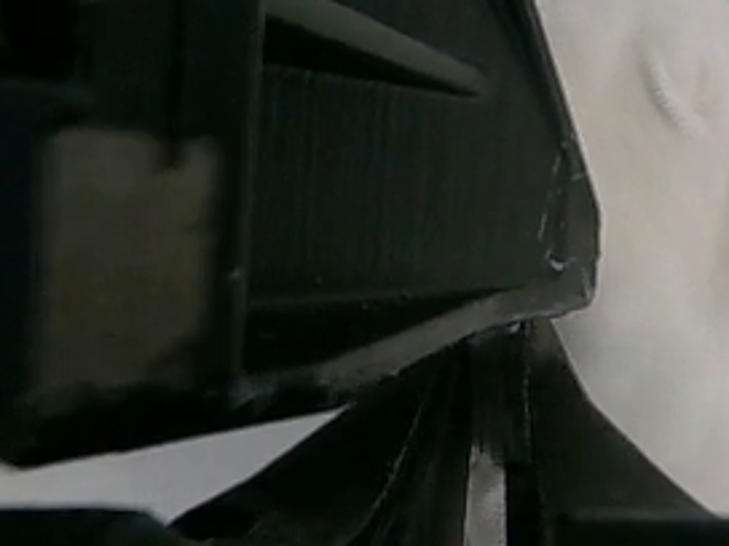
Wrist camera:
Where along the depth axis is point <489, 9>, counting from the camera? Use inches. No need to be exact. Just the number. 4
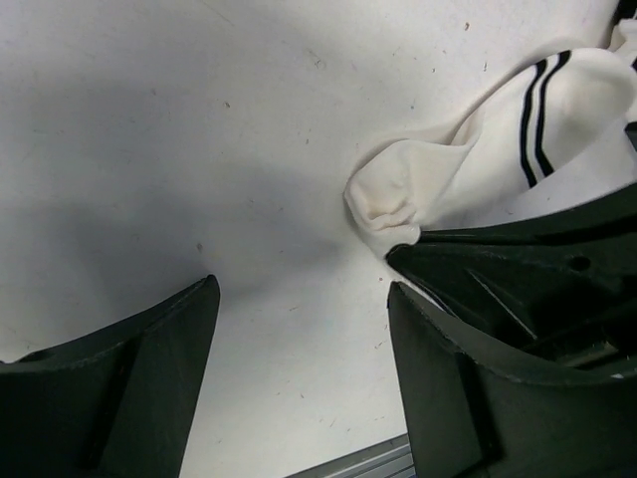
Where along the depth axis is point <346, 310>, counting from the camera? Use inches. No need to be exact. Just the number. 8
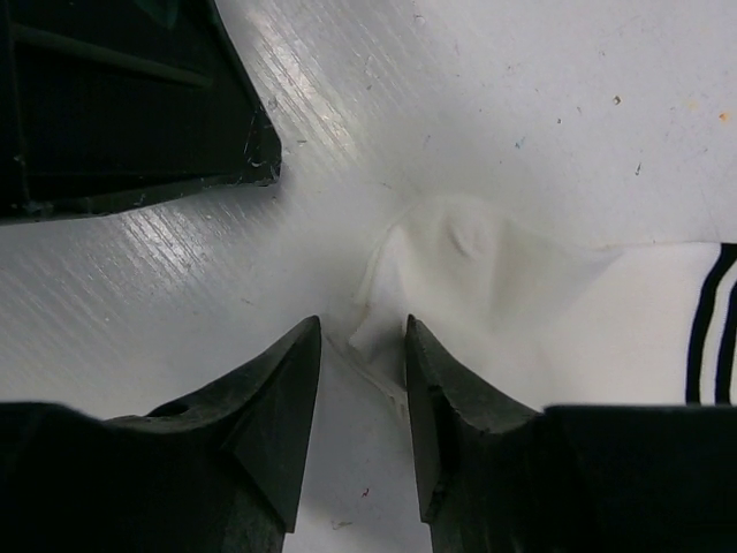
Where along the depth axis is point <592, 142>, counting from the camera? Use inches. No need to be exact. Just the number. 6
